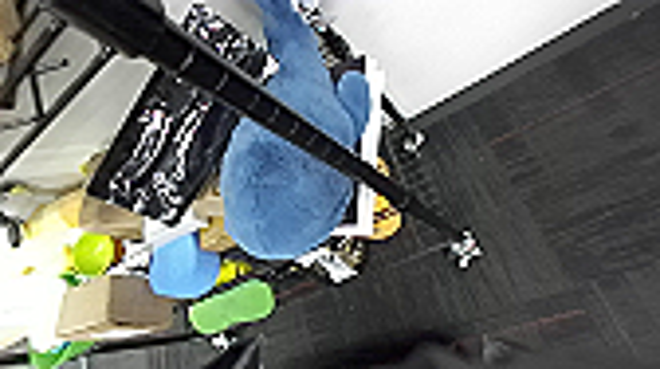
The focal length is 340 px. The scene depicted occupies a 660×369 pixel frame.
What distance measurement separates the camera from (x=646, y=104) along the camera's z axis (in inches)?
33.18

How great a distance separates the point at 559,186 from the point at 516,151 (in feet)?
0.470

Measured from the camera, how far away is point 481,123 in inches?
40.59

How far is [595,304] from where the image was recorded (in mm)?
800

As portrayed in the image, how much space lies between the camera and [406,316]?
1.010 metres

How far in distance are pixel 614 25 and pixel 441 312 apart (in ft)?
2.982

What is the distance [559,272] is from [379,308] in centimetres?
49.0

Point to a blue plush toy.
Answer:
[284, 162]

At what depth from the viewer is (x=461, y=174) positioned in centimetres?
102.5

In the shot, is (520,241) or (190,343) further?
(190,343)

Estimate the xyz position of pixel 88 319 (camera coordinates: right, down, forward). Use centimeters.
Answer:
(-41.5, 23.7, 60.9)

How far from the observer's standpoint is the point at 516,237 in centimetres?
91.6

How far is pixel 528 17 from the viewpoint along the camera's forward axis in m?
0.897

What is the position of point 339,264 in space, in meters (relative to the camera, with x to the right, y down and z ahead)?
(0.045, 0.182, 0.807)

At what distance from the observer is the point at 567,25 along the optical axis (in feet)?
3.122

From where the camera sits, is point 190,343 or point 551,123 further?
point 190,343

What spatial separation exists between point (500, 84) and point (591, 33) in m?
0.248
